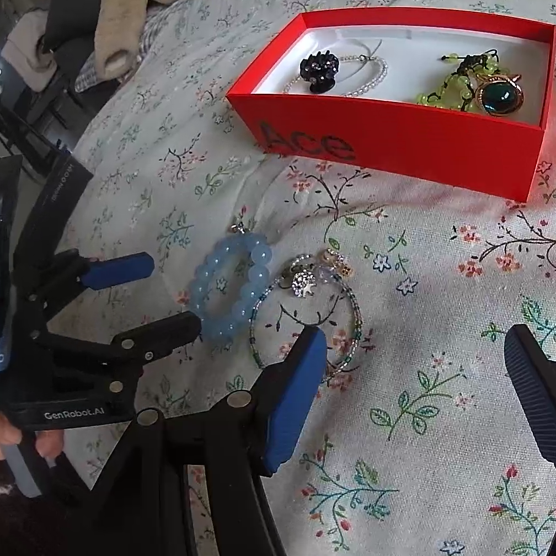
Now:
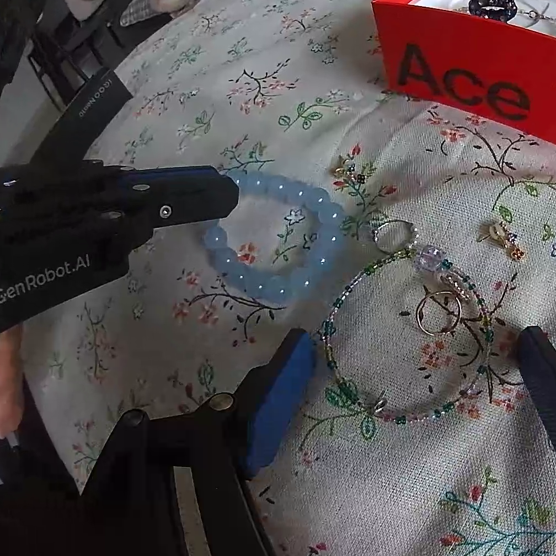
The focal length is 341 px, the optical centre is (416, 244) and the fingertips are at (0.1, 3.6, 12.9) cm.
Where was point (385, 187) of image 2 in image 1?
[261, 236]
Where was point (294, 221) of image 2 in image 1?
[211, 269]
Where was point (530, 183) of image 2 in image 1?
[349, 216]
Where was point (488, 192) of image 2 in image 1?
[318, 229]
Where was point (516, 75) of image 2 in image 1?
[334, 130]
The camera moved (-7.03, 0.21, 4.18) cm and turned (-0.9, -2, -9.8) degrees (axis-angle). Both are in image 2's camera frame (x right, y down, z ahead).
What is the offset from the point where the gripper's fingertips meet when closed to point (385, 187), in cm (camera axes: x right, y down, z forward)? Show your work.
In image 1: (261, 236)
Lens distortion: too large to triangulate
Depth by eye ~ 15.0 cm
Right of the camera = (x - centre x) * depth / focal length = (385 - 416) * 15.0 / 341 = -1.4 cm
Down from the camera = (y - centre y) * depth / focal length = (187 - 244) * 15.0 / 341 = -2.5 cm
Offset = (right, down, depth) - fingertips = (-1.4, -2.5, 15.0) - (0.1, 3.6, 12.9) = (-1.5, -6.1, 2.1) cm
Between the fingers? no
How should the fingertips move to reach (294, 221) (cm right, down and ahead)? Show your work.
In image 1: (211, 269)
Lens distortion: too large to triangulate
Depth by eye ~ 15.2 cm
Right of the camera ~ -5.7 cm
Down from the camera ~ -1.1 cm
Offset = (right, down, depth) - fingertips = (-5.7, -1.1, 15.2) - (0.1, 3.6, 12.9) = (-5.8, -4.7, 2.3) cm
Between the fingers? no
